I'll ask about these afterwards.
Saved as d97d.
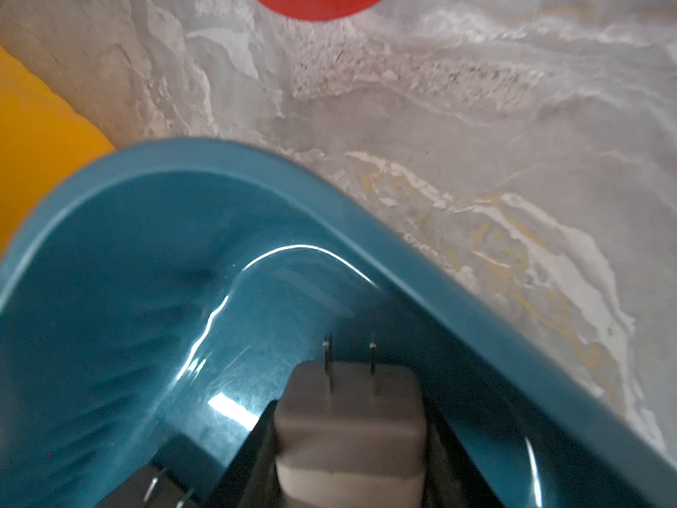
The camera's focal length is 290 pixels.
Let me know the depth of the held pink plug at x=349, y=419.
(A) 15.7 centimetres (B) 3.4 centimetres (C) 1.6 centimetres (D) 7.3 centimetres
(D) 7.3 centimetres
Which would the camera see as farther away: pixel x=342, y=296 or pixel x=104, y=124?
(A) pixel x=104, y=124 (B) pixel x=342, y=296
(A) pixel x=104, y=124
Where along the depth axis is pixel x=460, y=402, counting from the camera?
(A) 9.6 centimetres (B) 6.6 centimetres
(A) 9.6 centimetres
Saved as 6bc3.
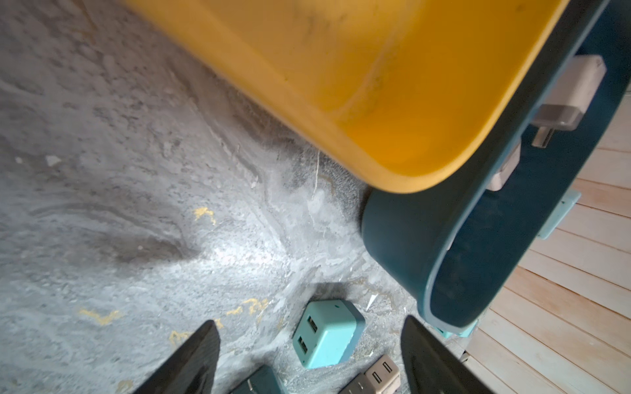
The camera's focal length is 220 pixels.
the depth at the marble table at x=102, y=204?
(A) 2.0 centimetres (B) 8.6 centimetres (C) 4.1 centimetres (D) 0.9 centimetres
(B) 8.6 centimetres
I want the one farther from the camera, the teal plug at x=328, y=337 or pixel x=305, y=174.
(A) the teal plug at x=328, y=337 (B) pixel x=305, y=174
(A) the teal plug at x=328, y=337
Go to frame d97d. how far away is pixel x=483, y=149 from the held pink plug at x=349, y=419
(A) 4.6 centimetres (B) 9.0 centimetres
(B) 9.0 centimetres
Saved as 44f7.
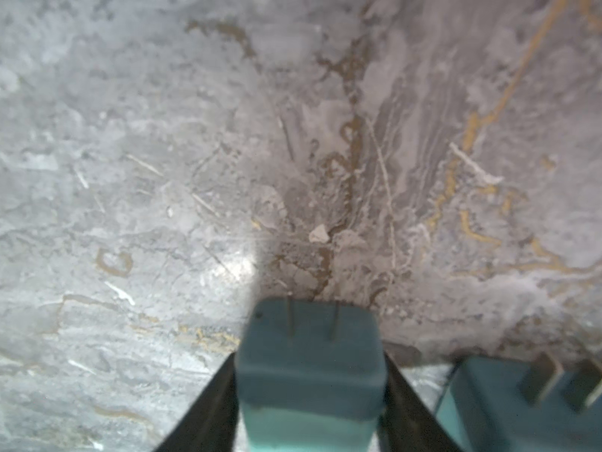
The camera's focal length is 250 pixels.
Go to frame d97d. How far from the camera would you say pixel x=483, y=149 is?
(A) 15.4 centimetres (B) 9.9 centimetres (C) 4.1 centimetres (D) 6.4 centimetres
(B) 9.9 centimetres
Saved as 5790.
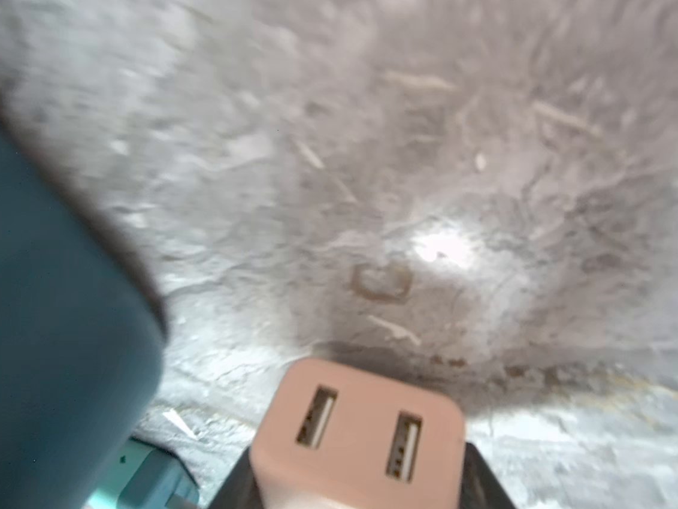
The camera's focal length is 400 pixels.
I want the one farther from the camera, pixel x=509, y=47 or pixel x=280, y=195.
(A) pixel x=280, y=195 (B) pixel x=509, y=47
(A) pixel x=280, y=195
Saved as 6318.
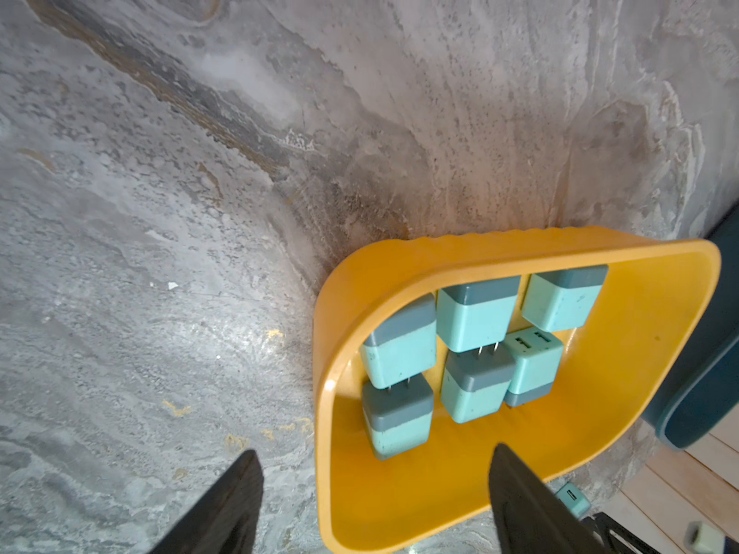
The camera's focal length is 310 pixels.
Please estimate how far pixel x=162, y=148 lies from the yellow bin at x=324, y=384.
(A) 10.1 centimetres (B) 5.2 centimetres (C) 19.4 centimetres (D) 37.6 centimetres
(A) 10.1 centimetres
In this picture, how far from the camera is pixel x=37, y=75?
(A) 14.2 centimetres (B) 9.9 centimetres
(B) 9.9 centimetres
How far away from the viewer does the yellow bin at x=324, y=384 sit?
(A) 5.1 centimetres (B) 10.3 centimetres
(B) 10.3 centimetres
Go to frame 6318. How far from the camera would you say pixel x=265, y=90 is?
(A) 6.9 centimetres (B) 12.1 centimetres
(B) 12.1 centimetres
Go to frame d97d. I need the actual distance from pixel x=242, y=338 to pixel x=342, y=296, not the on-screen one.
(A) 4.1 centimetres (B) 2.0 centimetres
(A) 4.1 centimetres
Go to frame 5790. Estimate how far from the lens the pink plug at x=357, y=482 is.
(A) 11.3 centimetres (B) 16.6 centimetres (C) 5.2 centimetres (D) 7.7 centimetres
(D) 7.7 centimetres
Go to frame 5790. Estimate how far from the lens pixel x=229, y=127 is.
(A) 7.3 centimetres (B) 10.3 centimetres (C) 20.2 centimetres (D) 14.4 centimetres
(A) 7.3 centimetres
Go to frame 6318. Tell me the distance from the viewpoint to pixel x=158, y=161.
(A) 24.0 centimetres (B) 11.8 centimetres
(B) 11.8 centimetres
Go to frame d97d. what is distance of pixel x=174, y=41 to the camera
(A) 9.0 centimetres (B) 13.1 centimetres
(B) 13.1 centimetres
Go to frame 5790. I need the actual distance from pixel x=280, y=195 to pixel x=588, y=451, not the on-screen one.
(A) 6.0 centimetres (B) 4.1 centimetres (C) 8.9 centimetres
(C) 8.9 centimetres
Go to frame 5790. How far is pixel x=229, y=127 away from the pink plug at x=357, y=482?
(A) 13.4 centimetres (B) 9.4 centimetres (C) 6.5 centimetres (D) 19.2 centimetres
(C) 6.5 centimetres
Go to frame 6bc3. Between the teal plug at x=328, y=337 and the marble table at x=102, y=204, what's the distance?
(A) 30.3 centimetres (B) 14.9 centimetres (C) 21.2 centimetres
(B) 14.9 centimetres
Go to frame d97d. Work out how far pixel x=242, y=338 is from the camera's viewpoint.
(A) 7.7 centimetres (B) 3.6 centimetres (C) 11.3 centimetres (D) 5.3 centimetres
(C) 11.3 centimetres
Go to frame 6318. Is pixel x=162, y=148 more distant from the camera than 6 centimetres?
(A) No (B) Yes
(B) Yes
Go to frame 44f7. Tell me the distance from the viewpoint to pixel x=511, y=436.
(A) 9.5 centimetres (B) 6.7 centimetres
(B) 6.7 centimetres
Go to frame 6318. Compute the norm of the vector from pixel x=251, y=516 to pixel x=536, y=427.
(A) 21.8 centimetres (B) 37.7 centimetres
(A) 21.8 centimetres
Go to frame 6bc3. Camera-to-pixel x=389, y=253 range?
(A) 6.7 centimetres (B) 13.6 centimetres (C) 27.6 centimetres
(B) 13.6 centimetres
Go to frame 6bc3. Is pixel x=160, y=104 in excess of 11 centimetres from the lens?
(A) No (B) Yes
(A) No
